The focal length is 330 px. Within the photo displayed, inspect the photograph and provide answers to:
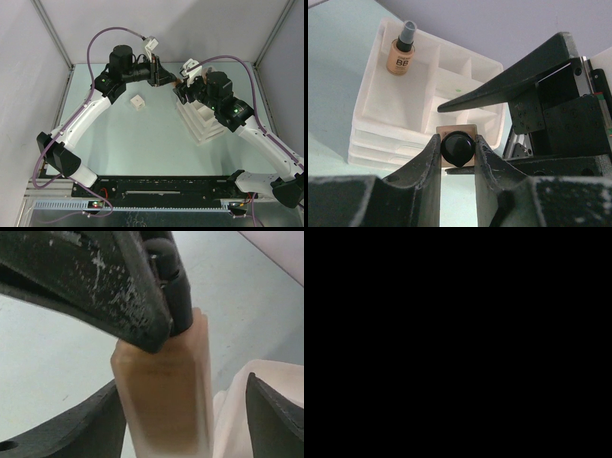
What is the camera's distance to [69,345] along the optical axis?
1.673 ft

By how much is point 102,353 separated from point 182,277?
414 mm

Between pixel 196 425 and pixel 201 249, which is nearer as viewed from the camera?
pixel 196 425

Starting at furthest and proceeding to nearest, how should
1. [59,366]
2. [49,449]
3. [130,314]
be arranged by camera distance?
[59,366] > [130,314] > [49,449]

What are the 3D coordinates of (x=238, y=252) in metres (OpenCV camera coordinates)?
(0.174, -0.185, 0.632)

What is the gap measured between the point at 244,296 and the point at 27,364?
15.04 inches

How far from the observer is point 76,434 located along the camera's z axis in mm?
84

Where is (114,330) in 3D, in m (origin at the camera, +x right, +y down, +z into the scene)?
(-0.011, -0.004, 0.102)

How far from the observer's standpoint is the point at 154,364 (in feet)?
0.356

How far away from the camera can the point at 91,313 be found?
100mm

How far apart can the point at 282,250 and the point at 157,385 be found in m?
0.593

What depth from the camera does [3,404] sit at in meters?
0.463

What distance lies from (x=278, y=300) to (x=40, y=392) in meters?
0.440

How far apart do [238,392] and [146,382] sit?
0.564 feet

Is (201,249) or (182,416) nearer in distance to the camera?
(182,416)

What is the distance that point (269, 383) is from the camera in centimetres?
27.8

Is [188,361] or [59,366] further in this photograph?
[59,366]

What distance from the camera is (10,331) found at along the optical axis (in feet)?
1.674

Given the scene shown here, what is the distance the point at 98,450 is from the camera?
0.099m

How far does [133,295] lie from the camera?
0.094m

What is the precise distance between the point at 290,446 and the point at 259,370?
19.6cm

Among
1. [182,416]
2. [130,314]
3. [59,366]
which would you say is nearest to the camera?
[130,314]

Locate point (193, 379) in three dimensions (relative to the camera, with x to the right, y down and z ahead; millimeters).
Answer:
(14, 12, 110)
